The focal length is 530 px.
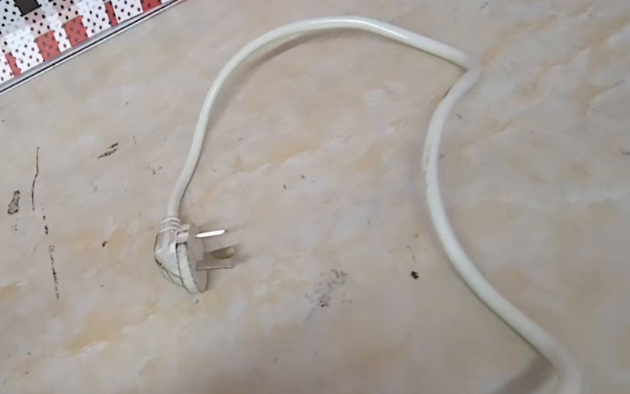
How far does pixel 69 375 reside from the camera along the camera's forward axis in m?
0.241

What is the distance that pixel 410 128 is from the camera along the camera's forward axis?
1.026 ft

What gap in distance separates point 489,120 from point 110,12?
36.6cm

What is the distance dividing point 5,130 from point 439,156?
1.083 ft

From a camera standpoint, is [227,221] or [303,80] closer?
[227,221]

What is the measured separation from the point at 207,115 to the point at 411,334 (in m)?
0.185

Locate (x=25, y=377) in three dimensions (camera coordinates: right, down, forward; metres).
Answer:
(-0.153, 0.089, 0.244)

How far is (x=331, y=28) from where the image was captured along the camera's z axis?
38.2cm

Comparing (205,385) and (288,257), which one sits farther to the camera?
(288,257)

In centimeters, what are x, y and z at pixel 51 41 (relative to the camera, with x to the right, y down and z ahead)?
(-25.8, -14.4, 49.3)

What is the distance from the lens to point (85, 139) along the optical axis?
366 millimetres

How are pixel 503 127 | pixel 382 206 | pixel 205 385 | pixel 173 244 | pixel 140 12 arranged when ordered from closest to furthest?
pixel 205 385 < pixel 173 244 < pixel 382 206 < pixel 503 127 < pixel 140 12

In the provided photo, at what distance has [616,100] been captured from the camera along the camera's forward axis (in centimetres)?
29.9

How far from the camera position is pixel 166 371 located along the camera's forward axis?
0.774 feet

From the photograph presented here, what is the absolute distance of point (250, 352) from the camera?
9.35 inches

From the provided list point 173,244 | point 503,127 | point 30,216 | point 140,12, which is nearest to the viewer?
point 173,244

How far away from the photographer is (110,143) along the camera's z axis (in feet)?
1.176

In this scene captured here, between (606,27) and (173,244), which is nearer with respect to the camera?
(173,244)

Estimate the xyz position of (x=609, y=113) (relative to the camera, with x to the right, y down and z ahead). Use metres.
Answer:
(0.131, -0.032, 0.295)

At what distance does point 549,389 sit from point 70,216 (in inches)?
10.63

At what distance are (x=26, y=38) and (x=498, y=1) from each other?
40.2 cm

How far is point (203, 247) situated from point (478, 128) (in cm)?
15.1

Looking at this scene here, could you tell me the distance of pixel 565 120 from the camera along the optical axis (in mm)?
296
